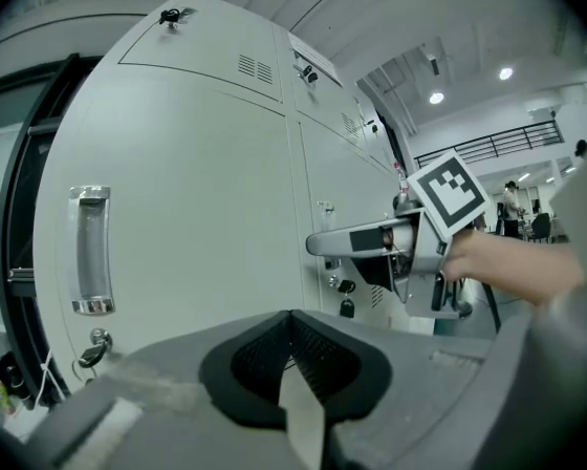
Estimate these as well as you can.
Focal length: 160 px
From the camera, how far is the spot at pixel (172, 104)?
11.7 cm
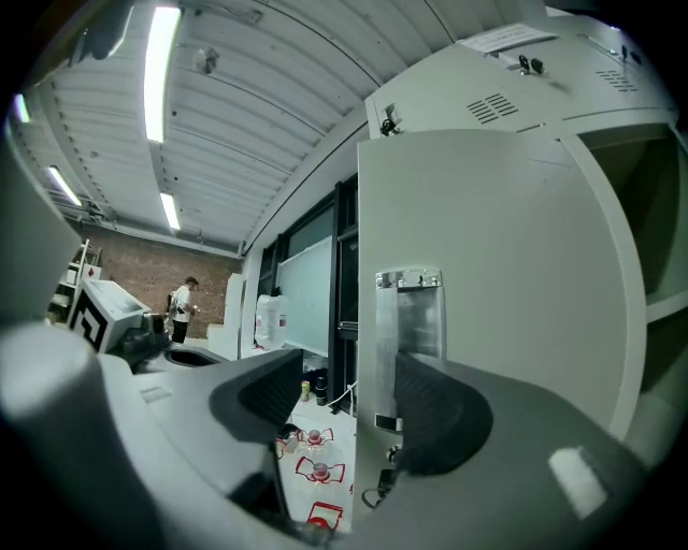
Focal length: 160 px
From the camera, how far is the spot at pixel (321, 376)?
133.9 cm
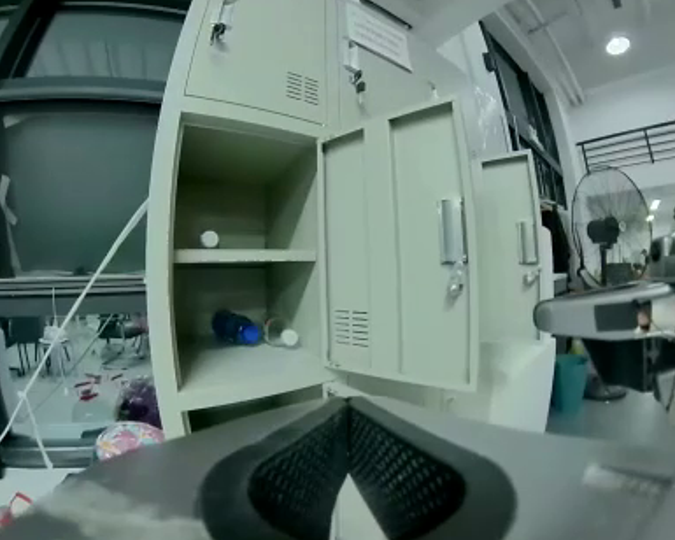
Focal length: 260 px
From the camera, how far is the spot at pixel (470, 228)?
31.8 cm
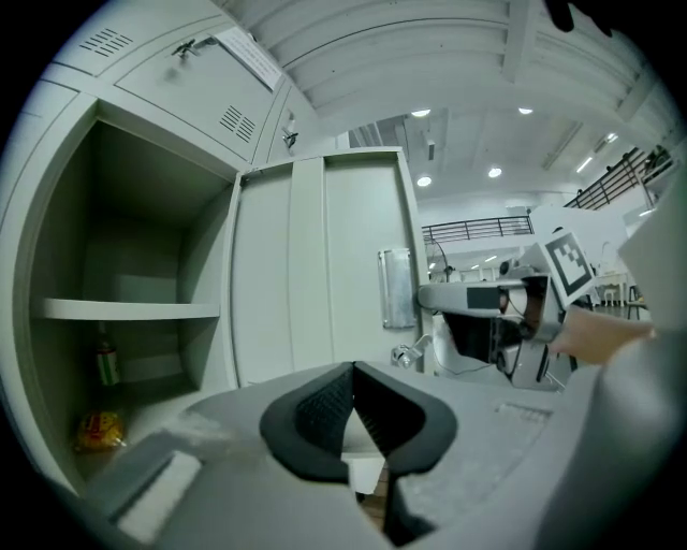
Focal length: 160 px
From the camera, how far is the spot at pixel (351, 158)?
20.1 cm
